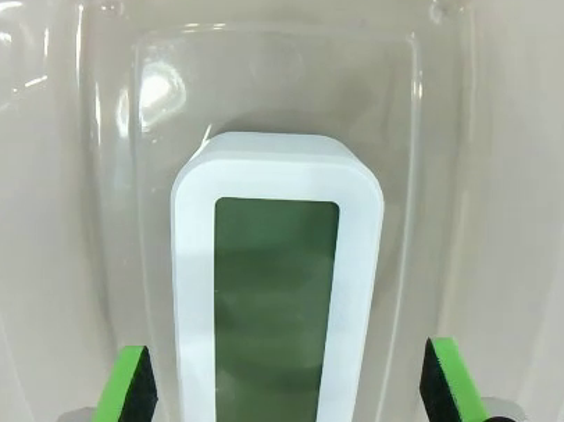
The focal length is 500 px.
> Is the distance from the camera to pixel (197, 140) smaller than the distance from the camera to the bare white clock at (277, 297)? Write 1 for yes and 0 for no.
0
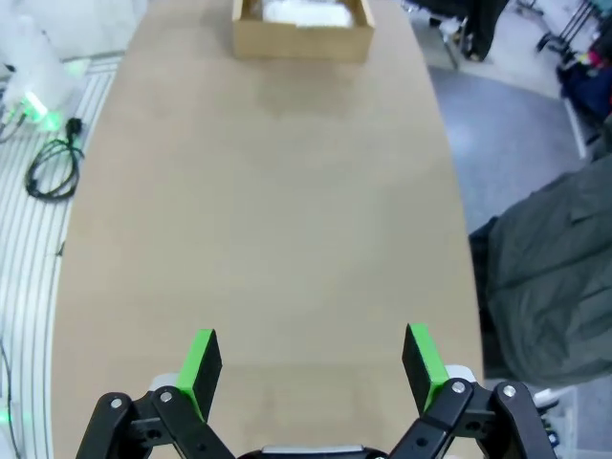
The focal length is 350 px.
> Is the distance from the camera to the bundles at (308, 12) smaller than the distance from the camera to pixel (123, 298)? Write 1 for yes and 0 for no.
0
